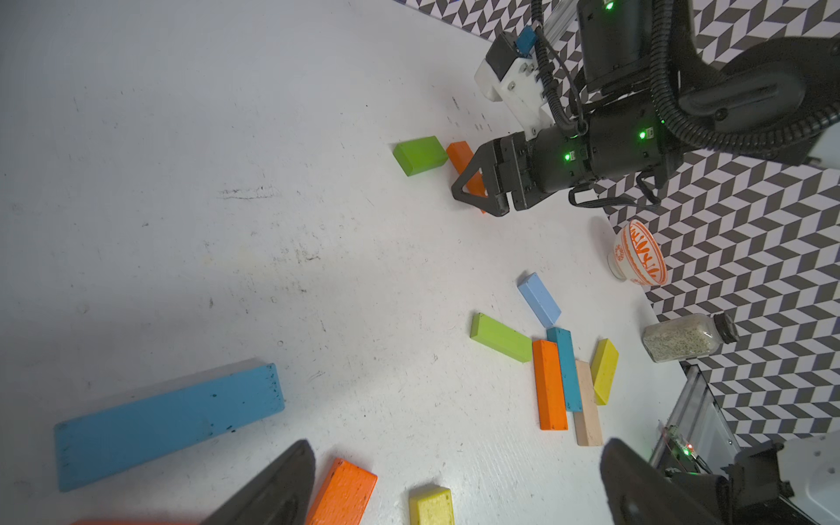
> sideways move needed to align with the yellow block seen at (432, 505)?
About 10 millimetres left.
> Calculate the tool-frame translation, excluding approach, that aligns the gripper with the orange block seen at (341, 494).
Go 66 millimetres left and 105 millimetres down.
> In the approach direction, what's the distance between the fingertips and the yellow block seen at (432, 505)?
The yellow block seen at (432, 505): 57 millimetres.
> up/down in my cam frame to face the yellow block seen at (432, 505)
Down.
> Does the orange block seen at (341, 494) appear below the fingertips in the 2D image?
Yes.
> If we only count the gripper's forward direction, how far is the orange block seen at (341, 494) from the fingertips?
Close to 44 millimetres.
